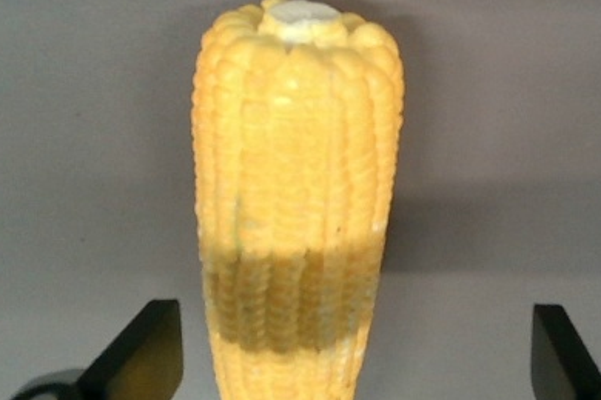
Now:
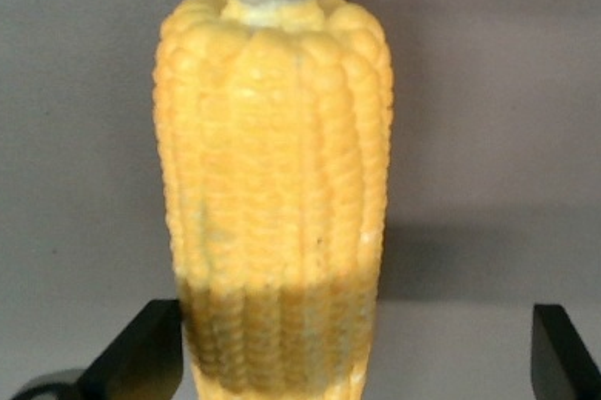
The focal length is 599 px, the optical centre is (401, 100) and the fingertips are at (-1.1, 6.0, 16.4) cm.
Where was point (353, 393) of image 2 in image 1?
[355, 366]
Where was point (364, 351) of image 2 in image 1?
[366, 327]
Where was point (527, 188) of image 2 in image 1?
[522, 168]
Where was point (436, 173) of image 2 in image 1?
[439, 152]
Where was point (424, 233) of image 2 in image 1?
[425, 209]
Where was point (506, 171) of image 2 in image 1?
[502, 152]
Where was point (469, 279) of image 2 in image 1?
[466, 252]
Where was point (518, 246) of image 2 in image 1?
[513, 222]
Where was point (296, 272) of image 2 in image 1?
[317, 256]
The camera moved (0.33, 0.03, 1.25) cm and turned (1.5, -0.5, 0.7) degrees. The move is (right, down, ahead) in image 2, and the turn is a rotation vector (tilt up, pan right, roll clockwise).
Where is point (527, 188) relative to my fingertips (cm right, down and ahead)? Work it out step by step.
In image 1: (522, 168)
Lens distortion: small
Corrected for the turn = (522, 168) rotated by (-1.5, 0.5, -0.7) degrees = (529, 183)
Parallax in y = 183 - 188 = -5 px, too small to triangulate
Depth by eye ≈ 16.5 cm
Right of the camera = (x - centre x) * depth / focal length = (527 - 401) * 16.5 / 599 = 3.5 cm
Down from the camera = (y - centre y) * depth / focal length = (188 - 100) * 16.5 / 599 = 2.4 cm
From the fingertips = (right, down, depth) - fingertips = (3.5, 2.4, 16.5) - (-1.1, 6.0, 16.4) = (4.6, -3.6, 0.1) cm
Between the fingers? no
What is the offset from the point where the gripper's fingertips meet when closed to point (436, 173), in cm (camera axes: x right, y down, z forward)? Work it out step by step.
In image 1: (439, 152)
Lens distortion: small
Corrected for the turn = (439, 152) rotated by (-1.5, 0.5, -0.7) degrees = (445, 167)
Parallax in x = 445 - 436 = 9 px, too small to triangulate
Depth by eye ≈ 16.4 cm
Right of the camera = (x - centre x) * depth / focal length = (436 - 401) * 16.4 / 599 = 1.0 cm
Down from the camera = (y - centre y) * depth / focal length = (173 - 100) * 16.4 / 599 = 2.0 cm
From the fingertips = (right, down, depth) - fingertips = (1.0, 2.0, 16.4) - (-1.1, 6.0, 16.4) = (2.1, -4.0, 0.0) cm
Between the fingers? no
